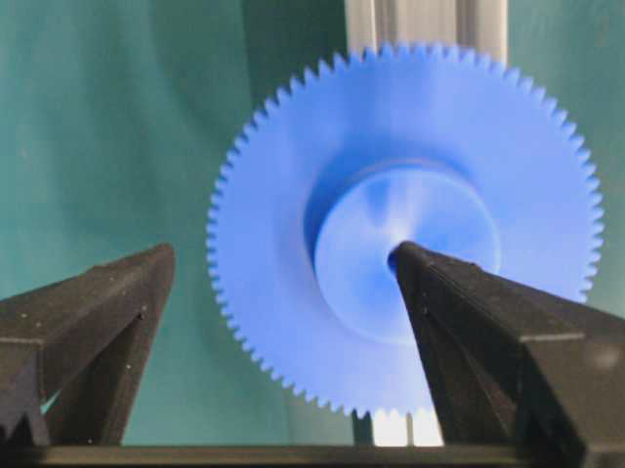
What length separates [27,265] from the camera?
0.251 metres

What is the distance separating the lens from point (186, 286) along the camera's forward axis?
0.247 meters

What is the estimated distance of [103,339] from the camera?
0.117 meters

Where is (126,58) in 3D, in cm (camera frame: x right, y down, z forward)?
(-6.3, -6.2, 22.4)

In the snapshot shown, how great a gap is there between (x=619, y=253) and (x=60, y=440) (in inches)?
7.90

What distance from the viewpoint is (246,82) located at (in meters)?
0.222

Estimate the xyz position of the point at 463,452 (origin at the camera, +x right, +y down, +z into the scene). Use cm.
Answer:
(2.2, 3.1, 8.5)

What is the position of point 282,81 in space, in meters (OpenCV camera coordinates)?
(-0.007, -0.053, 0.219)

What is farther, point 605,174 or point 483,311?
point 605,174

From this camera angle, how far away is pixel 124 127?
232 mm

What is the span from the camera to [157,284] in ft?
0.496

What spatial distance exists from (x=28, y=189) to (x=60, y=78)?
0.150ft

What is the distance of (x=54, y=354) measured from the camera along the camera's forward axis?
0.097 metres

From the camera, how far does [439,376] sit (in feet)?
0.441

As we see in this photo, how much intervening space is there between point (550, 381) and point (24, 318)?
0.275 ft

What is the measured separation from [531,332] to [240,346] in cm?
17.1

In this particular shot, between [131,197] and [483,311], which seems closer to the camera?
[483,311]

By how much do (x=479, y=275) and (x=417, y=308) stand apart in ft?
0.072

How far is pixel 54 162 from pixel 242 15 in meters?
0.091

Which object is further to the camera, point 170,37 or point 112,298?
point 170,37

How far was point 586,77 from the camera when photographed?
211mm
